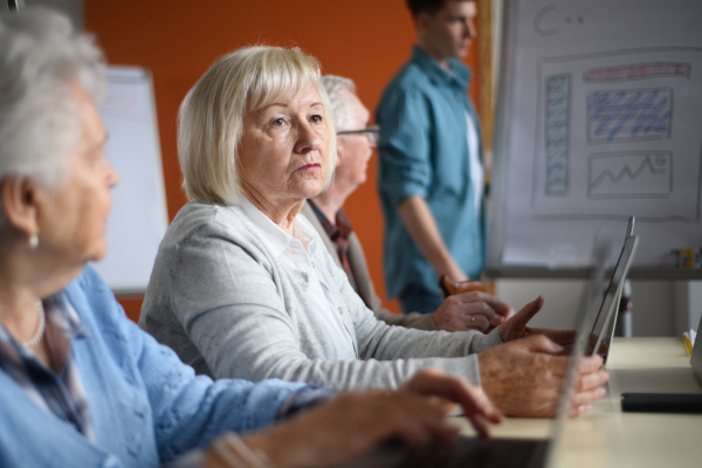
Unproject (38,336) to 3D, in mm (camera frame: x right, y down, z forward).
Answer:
(-342, 112, 835)

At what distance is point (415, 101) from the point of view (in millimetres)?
2869

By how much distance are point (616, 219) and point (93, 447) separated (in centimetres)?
165

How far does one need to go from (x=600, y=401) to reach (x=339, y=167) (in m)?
1.22

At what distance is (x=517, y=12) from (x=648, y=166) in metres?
0.55

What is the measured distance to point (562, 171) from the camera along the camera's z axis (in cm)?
211

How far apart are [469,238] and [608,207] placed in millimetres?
956

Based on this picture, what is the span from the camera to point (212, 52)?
453 centimetres

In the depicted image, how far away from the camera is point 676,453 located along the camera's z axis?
3.01 ft

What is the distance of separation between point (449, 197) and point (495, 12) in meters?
1.84

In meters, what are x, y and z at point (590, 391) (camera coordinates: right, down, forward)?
(0.34, 0.23, 1.10)

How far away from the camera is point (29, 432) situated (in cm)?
73

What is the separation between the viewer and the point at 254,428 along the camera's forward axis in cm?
93

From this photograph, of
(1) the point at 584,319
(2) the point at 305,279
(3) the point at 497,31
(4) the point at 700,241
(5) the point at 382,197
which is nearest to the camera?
(1) the point at 584,319

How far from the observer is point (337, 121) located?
2266 mm

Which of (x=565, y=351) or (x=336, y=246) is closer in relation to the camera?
(x=565, y=351)

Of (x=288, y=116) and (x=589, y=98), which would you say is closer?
(x=288, y=116)

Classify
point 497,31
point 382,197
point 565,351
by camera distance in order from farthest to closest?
1. point 497,31
2. point 382,197
3. point 565,351

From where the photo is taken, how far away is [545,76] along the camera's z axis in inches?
83.4

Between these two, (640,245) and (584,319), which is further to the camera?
(640,245)

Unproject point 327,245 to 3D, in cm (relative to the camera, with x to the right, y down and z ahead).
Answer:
(-6, 3, 191)

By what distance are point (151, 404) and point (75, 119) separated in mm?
391

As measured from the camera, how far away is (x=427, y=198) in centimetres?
296
